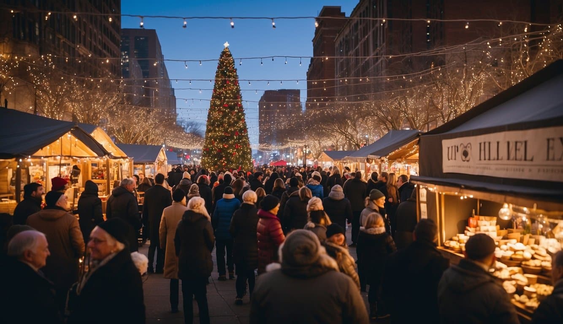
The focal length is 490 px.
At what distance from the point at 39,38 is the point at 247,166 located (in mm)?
26008

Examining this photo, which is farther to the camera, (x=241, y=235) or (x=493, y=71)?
(x=493, y=71)

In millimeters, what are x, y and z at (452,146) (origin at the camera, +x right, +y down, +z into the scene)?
(2354, -218, 6734)

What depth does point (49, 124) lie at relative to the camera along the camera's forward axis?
40.6 ft

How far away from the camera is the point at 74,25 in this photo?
212ft

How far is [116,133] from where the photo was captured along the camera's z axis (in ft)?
163

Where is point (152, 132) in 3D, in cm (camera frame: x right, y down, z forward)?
(-1534, -349, 5825)

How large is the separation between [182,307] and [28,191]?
3.02 metres

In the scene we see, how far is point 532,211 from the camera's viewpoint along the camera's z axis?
5.00 metres

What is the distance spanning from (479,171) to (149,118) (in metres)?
48.2

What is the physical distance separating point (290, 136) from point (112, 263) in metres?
71.4

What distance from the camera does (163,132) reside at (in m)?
64.1

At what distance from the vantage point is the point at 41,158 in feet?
42.7

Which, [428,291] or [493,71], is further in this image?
[493,71]

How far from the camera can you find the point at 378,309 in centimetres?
692

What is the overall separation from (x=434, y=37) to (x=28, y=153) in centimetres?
7053

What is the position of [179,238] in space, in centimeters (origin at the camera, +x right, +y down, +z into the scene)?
(-133, 101, 639)

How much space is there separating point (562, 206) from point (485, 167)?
1699mm

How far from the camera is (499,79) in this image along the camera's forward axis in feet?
95.2

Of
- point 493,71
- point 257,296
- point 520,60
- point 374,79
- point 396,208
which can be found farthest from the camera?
point 374,79

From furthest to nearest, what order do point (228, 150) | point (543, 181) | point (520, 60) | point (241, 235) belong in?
1. point (228, 150)
2. point (520, 60)
3. point (241, 235)
4. point (543, 181)

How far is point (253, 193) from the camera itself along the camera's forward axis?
7.52 metres

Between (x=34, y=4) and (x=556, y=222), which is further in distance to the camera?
(x=34, y=4)
